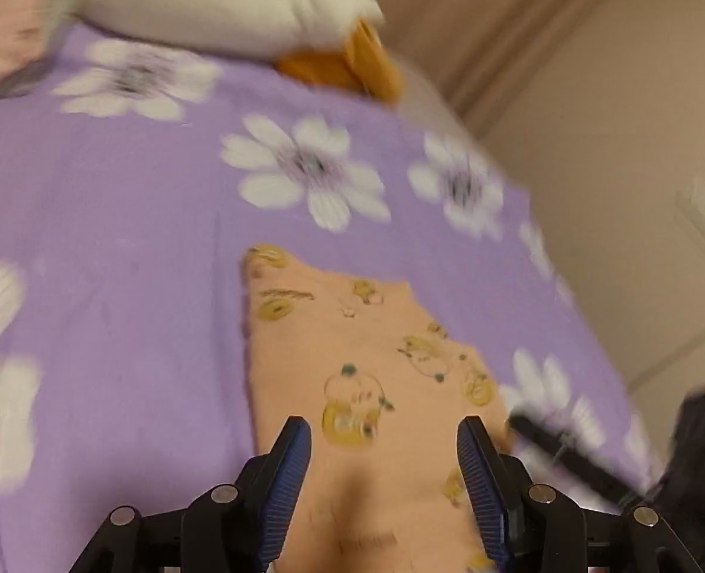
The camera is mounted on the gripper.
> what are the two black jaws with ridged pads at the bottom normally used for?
they're used for gripping and picking things up.
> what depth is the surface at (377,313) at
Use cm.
Approximately 31.1 centimetres.
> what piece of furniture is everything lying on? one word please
bed
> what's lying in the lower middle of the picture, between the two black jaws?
it's a peach piece of cloth, likely a garment, with little cartoon prints on it.
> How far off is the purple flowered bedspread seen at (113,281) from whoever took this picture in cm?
It's roughly 21.5 centimetres from the lens.
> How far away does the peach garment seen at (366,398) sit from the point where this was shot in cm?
Its depth is about 21.4 centimetres.
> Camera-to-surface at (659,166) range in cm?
I'd estimate 81.0 centimetres.
